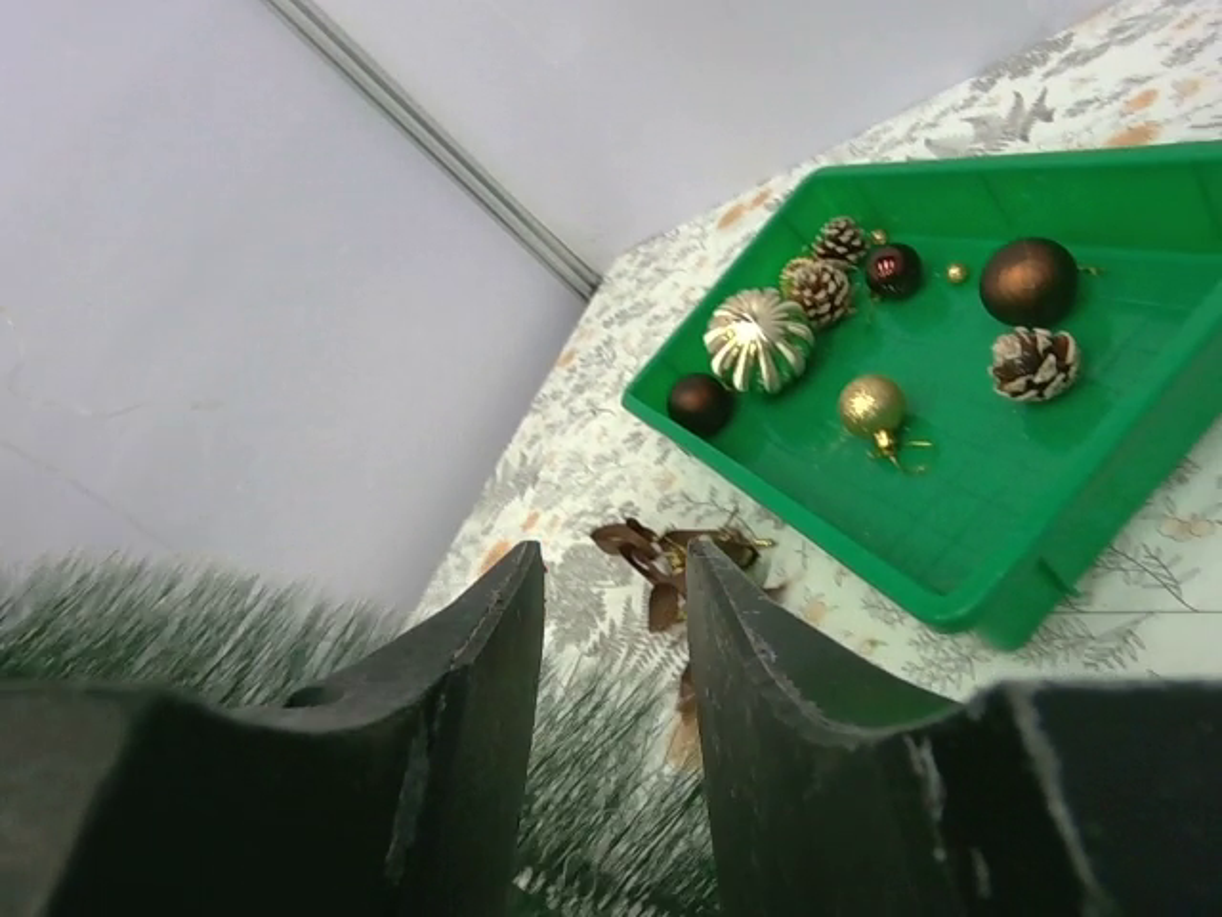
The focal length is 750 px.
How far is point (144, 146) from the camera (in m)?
0.766
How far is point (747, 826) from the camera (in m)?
0.083
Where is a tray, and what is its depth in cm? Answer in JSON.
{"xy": [969, 526], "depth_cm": 37.0}
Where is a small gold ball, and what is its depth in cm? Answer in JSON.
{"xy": [871, 402], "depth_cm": 42.8}
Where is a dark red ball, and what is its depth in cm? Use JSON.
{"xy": [701, 402], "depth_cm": 55.8}
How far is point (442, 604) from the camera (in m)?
0.772
